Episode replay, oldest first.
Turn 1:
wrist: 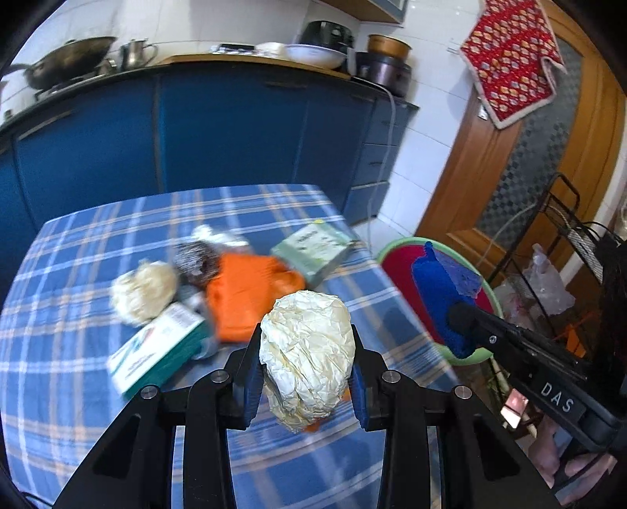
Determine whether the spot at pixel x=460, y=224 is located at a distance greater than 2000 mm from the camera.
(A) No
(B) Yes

(A)

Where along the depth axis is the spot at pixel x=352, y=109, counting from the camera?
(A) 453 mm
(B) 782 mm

(B)

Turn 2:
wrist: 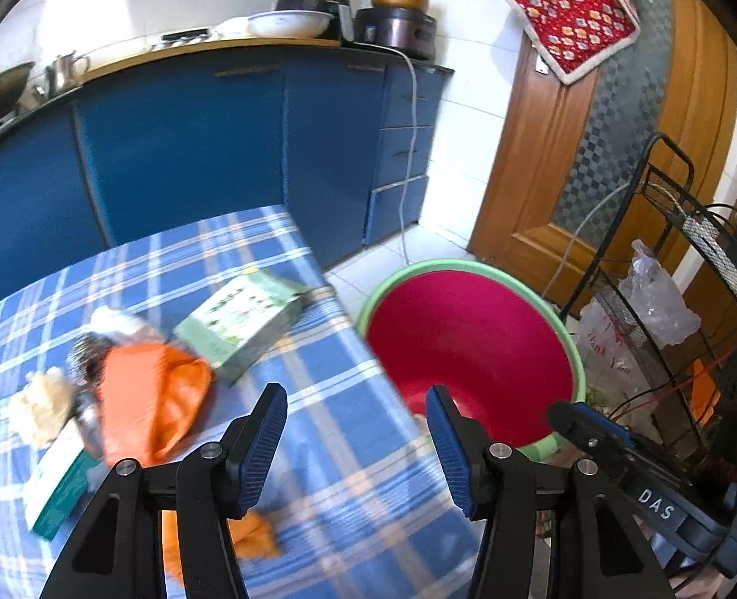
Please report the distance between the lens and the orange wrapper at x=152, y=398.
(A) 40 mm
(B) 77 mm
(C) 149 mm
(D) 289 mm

(C)

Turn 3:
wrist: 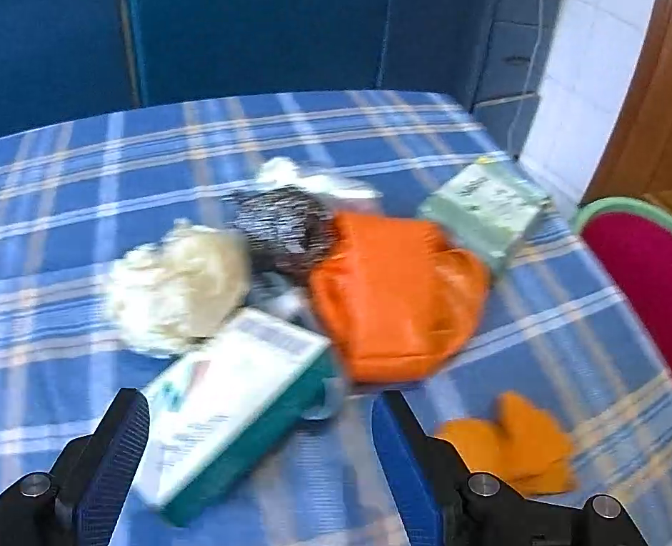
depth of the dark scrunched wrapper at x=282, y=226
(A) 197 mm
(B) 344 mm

(A)

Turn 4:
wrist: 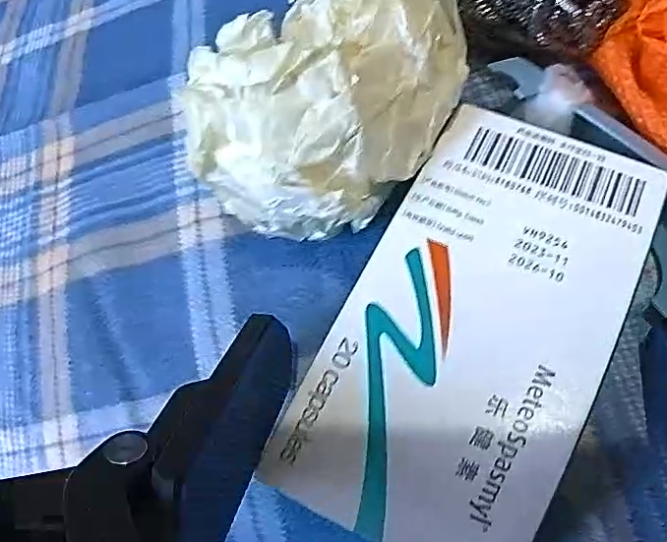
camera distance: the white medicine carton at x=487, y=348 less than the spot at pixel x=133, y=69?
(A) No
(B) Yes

(B)

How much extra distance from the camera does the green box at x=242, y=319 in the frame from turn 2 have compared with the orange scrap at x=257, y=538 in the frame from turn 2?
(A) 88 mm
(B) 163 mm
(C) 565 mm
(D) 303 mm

(A)

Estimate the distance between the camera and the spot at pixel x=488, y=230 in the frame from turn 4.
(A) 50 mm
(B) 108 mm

(B)

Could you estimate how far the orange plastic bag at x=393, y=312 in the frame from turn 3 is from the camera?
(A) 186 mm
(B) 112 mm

(A)

